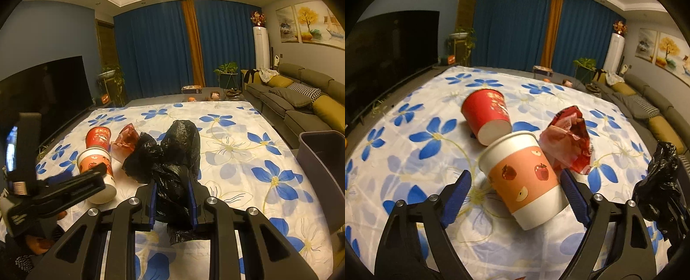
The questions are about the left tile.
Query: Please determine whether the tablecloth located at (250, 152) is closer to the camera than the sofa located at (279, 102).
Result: yes
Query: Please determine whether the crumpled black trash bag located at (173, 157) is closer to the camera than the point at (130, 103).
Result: yes
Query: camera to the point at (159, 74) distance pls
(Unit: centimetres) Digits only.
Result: 295.5
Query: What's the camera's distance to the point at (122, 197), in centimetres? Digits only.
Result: 20.3
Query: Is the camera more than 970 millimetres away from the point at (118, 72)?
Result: yes
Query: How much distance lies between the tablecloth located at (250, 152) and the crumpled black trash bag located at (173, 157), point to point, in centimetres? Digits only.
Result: 21.6
